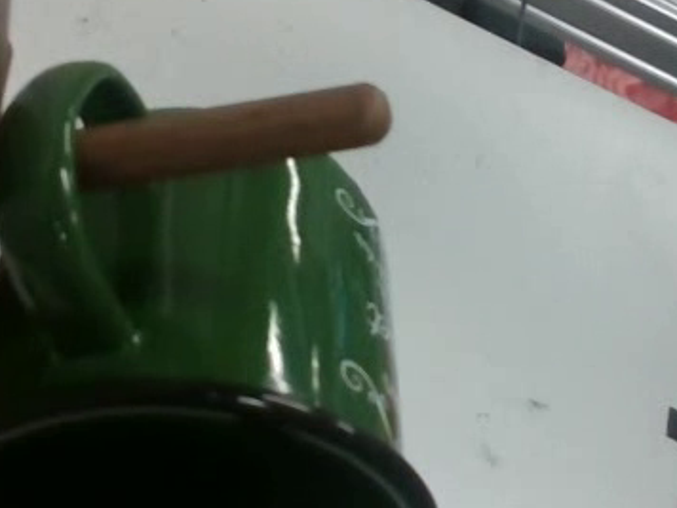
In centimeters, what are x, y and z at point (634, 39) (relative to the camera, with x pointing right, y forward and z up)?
(22.4, 88.5, 16.3)

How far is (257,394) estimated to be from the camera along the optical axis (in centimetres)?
17.3

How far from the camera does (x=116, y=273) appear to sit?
185 millimetres

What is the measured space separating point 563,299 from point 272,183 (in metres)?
0.401

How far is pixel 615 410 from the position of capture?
0.551m

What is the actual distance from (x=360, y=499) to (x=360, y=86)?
71 mm

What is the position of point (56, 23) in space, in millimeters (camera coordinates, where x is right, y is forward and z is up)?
(-143, 594, 117)

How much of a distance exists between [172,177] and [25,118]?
0.024 metres

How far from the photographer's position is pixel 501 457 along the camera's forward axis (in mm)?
516

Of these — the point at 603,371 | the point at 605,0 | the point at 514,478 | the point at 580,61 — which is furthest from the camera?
the point at 580,61

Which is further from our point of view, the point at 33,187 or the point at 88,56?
the point at 88,56

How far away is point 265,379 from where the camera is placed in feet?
0.578

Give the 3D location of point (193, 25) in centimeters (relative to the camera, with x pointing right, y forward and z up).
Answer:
(-7.8, 62.3, 12.2)

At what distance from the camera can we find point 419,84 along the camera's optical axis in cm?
64.9

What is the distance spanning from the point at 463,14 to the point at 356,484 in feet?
2.597

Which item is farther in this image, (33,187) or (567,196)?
(567,196)

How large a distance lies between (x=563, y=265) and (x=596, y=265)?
0.019m

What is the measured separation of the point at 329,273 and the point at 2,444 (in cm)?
6.2

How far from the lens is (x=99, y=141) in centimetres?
17.5

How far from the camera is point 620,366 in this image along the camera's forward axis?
0.569 m

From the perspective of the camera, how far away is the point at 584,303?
0.586 m

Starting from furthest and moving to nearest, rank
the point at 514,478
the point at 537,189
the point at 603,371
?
the point at 537,189
the point at 603,371
the point at 514,478

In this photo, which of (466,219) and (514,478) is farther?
(466,219)
